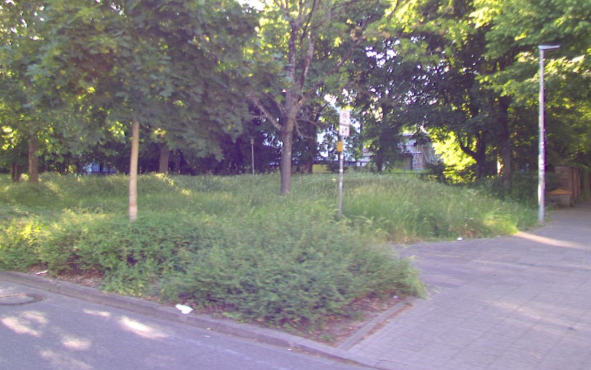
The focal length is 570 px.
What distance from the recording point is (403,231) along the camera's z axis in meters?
12.0

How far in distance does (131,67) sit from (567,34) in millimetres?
12838

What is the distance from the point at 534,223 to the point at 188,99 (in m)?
9.56

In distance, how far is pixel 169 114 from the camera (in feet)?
29.6

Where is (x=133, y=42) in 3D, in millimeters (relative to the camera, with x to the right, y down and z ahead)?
(-2291, -1939, 7822)

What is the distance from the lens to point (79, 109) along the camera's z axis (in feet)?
28.2

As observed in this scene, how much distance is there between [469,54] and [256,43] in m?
17.4

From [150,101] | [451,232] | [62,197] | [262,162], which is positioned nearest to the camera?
[150,101]

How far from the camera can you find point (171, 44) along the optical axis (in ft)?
28.5

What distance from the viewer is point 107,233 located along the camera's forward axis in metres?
7.96

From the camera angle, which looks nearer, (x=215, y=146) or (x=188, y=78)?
(x=188, y=78)

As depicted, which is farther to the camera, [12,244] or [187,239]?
[12,244]

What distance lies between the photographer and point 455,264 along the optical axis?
9209mm

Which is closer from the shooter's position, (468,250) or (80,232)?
(80,232)

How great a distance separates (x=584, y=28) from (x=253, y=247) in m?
12.1

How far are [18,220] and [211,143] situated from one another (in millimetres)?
3552

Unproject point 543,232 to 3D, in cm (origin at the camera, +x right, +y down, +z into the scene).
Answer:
(562, 104, 1346)

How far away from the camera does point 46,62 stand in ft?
25.6

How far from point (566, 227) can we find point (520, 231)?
8.52 ft

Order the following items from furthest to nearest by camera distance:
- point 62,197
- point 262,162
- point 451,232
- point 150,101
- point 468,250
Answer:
point 262,162, point 62,197, point 451,232, point 468,250, point 150,101

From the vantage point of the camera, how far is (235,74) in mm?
9637

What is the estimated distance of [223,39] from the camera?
8.64 m

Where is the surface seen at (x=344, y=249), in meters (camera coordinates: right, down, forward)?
(0.57, 0.74, 6.85)
